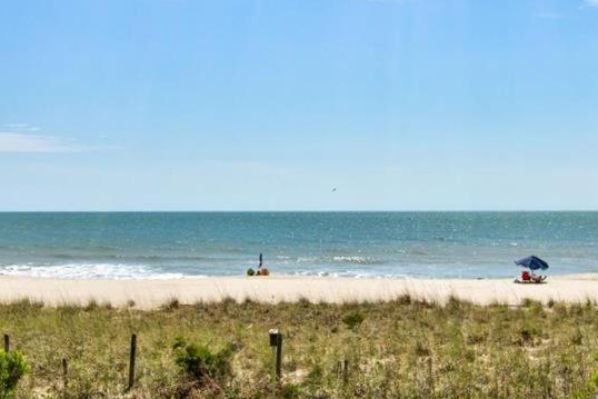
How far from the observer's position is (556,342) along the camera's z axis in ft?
49.7

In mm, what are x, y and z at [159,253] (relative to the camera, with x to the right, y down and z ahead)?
(-11226, 4450, 65248)

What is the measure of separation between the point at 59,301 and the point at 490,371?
54.0 feet

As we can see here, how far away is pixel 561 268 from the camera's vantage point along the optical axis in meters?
50.9

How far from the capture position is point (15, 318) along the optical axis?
18984 millimetres

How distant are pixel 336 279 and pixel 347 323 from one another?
2296 centimetres

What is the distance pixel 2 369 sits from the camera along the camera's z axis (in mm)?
9377

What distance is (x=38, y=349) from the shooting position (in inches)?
575

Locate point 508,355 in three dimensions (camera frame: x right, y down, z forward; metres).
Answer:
(3.66, 2.72, 13.86)

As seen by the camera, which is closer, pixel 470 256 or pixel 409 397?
pixel 409 397

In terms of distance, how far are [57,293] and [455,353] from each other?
65.6 ft

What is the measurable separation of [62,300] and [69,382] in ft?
49.2

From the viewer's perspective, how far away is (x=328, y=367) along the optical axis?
1254 cm

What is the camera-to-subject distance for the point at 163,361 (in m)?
13.3

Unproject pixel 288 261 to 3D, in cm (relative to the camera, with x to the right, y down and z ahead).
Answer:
(-76, 460, 5893)

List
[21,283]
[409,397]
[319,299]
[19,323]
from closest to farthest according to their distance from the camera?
[409,397] < [19,323] < [319,299] < [21,283]

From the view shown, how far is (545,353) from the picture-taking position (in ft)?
45.4

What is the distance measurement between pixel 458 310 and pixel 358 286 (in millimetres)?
14123

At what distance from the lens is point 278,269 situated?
52.8 meters

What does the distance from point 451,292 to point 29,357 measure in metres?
16.8

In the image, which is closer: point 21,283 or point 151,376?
point 151,376

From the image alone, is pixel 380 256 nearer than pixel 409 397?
No

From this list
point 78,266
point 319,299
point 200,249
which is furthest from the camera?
point 200,249
